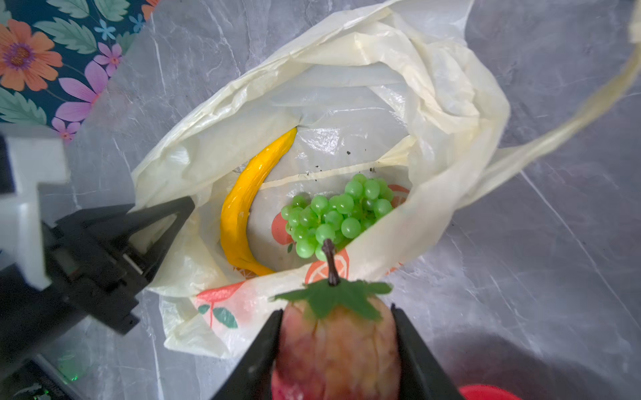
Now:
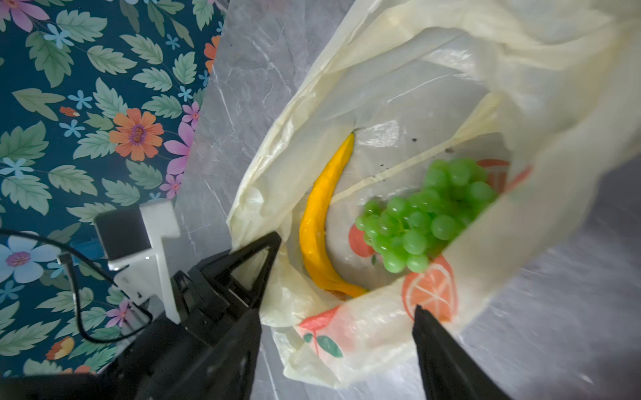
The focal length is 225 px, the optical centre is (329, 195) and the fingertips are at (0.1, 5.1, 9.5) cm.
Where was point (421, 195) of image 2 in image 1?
[340, 198]
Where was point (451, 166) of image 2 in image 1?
[367, 181]
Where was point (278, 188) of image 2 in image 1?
[209, 155]
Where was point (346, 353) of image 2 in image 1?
[242, 324]
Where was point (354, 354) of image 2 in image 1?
[249, 326]
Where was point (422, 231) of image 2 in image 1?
[334, 228]
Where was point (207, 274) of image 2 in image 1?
[97, 235]
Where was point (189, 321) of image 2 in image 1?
[71, 290]
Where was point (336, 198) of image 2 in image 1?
[268, 185]
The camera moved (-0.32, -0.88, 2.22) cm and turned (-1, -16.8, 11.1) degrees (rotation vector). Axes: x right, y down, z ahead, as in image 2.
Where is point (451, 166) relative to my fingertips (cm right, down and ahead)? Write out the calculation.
In image 1: (367, 181)
Lens distortion: small, but non-square pixels can throw off triangulation
Estimated depth ~ 19.1 cm
Right of the camera ~ 10.3 cm
Down from the camera ~ -2.3 cm
From the fingertips = (right, down, depth) - fingertips = (10.3, -2.3, 19.1) - (0.1, 5.1, 9.5) = (10.2, -7.4, 9.6) cm
Would closing now pinch that exact spot? no
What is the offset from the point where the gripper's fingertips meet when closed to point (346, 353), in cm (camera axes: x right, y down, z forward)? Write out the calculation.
In image 1: (242, 324)
Lens distortion: small, but non-square pixels can throw off triangulation
Estimated depth ~ 18.3 cm
Right of the camera ~ 1.4 cm
Down from the camera ~ 12.0 cm
From the fingertips = (right, down, depth) - fingertips = (1.4, 12.0, 18.3) - (0.1, 5.1, 9.5) = (1.3, 6.9, 8.8) cm
Would closing now pinch that exact spot? no
